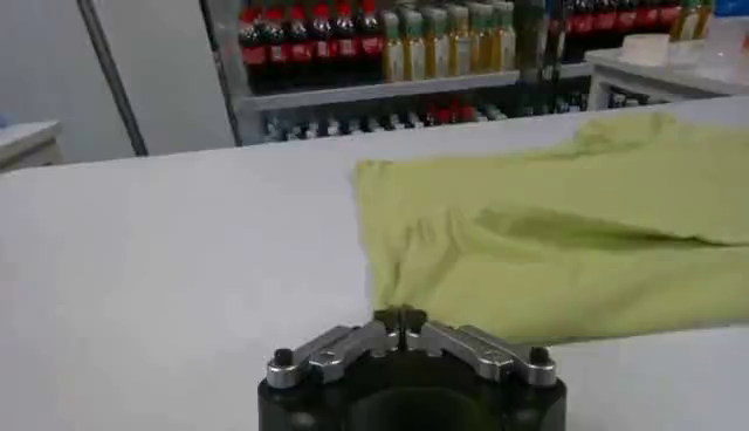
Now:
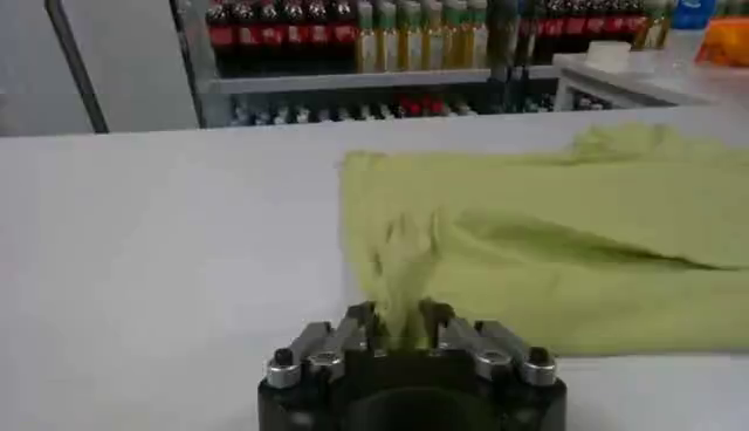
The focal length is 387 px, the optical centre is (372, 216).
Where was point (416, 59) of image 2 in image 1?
[443, 65]
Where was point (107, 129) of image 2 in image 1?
[146, 151]
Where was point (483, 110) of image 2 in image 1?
[514, 113]
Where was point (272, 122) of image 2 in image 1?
[303, 136]
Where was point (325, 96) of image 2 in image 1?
[356, 107]
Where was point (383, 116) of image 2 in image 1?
[412, 124]
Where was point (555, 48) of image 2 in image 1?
[586, 45]
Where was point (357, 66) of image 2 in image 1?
[386, 76]
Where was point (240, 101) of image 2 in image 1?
[271, 117]
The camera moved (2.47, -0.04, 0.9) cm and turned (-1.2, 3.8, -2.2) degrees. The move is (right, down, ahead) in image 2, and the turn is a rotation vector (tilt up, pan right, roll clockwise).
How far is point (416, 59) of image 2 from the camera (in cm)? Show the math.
In image 1: (443, 65)
Lens distortion: small
Corrected for the turn = (443, 65) rotated by (1.2, -3.8, 2.2) degrees = (423, 60)
Parallax in x = 423 - 416 = 7 px, too small to triangulate
Depth ~ 120.1 cm
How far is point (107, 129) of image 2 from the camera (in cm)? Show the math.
In image 1: (146, 151)
Lens distortion: small
Corrected for the turn = (146, 151) rotated by (1.2, -3.8, 2.2) degrees = (112, 130)
Parallax in x = 112 - 107 = 5 px, too small to triangulate
Depth ~ 174.6 cm
